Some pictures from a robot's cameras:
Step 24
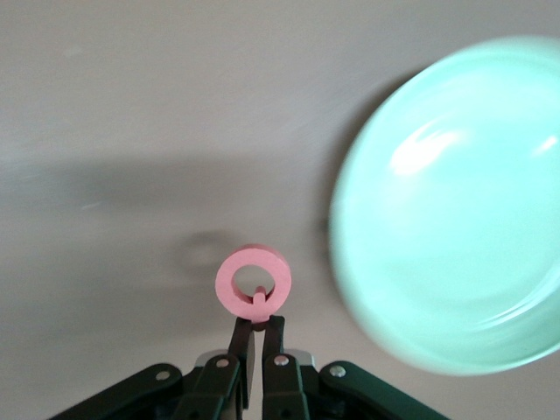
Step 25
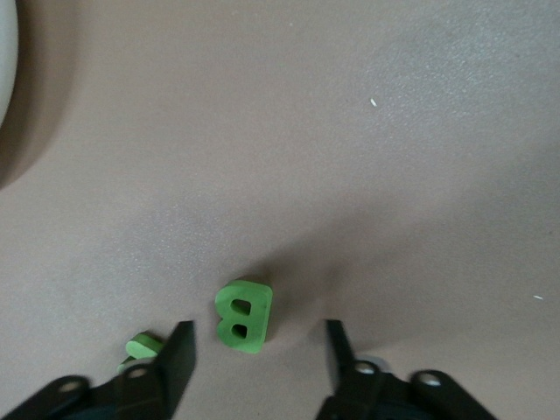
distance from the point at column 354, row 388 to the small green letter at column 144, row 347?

about 110 millimetres

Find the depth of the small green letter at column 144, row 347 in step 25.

about 164 millimetres

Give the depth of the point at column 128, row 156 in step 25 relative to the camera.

about 162 millimetres

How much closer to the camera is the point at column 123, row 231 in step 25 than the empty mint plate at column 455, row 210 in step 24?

49 millimetres

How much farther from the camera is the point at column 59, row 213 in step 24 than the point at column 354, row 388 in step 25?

99 millimetres

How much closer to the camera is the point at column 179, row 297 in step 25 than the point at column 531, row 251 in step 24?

58 millimetres

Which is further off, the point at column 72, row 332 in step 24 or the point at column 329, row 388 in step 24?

the point at column 72, row 332 in step 24

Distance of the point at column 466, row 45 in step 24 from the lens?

about 210 millimetres

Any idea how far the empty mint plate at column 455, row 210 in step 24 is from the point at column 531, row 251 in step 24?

about 63 millimetres

